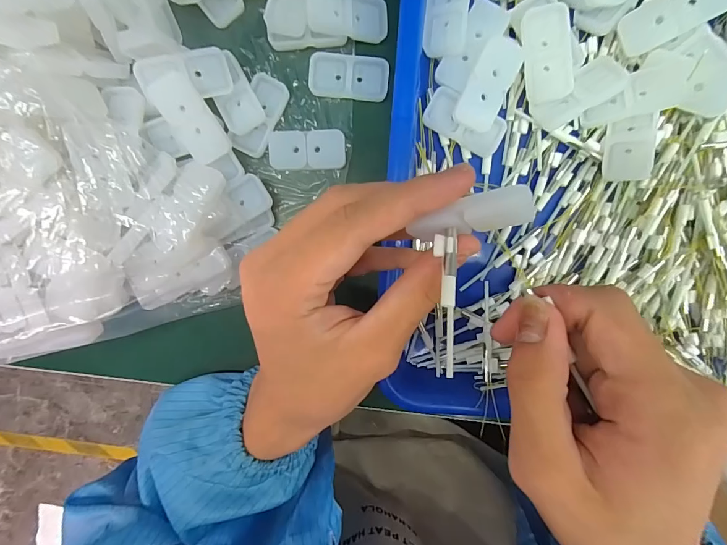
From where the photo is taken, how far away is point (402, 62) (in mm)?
195

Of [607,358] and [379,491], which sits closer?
[607,358]

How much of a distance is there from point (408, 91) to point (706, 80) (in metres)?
0.157

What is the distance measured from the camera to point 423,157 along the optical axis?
0.218 meters

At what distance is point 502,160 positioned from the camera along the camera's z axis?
0.222 meters

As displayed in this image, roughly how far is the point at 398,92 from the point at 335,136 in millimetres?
46

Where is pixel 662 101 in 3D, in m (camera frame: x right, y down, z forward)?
(0.162, -0.093, 0.194)

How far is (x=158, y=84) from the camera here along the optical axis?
0.622ft

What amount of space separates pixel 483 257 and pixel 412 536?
0.705ft

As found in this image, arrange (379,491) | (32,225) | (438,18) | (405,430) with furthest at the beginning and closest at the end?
(405,430) → (379,491) → (438,18) → (32,225)

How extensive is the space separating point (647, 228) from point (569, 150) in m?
0.063

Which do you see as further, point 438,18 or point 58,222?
point 438,18

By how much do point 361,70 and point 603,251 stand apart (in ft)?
0.594

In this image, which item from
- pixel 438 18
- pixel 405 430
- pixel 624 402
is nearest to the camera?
pixel 624 402

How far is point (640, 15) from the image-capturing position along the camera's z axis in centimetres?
19.3

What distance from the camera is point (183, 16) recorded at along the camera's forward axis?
0.214 metres

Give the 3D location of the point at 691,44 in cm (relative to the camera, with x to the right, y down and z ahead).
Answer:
(17.5, -12.1, 19.1)

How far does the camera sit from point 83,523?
26.0 cm

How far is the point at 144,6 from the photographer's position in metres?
0.191

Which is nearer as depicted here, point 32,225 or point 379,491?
point 32,225

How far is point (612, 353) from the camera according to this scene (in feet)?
0.409

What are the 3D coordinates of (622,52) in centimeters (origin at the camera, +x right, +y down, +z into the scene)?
(14.8, -12.5, 20.5)

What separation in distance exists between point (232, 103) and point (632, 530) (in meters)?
0.268
